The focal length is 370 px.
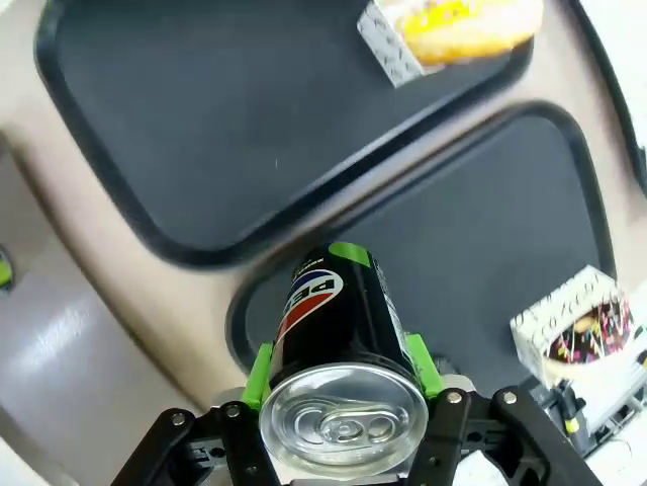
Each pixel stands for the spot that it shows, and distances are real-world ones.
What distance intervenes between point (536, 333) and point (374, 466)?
23.3 centimetres

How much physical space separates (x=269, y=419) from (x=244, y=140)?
0.185m

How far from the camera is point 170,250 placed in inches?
9.79

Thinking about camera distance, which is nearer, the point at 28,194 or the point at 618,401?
the point at 28,194

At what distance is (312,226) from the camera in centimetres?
25.7

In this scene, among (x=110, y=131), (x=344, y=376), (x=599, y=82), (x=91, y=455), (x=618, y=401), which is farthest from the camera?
(x=618, y=401)

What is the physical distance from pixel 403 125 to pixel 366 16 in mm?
81

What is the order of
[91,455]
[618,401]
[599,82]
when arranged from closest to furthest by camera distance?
[599,82] < [91,455] < [618,401]

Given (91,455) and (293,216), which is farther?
(91,455)

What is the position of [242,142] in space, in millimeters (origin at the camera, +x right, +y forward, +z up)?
(-54, 235, 71)

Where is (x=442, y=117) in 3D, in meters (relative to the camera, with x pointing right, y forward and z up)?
(0.086, 0.244, 0.094)

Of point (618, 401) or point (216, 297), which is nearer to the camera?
point (216, 297)

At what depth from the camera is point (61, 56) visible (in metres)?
0.197

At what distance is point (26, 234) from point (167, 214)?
0.440 ft

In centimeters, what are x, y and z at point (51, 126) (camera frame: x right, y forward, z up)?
(-20.6, 21.2, 9.2)

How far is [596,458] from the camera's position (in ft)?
1.910

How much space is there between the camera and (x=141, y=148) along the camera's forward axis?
0.747 feet

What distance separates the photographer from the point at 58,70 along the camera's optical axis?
20.0 cm

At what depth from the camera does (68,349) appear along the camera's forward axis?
0.264 m

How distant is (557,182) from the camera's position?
26.8cm

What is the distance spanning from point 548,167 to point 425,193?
11.9cm

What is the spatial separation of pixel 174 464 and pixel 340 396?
0.053m

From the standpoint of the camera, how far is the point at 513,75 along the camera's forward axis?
23.8 cm
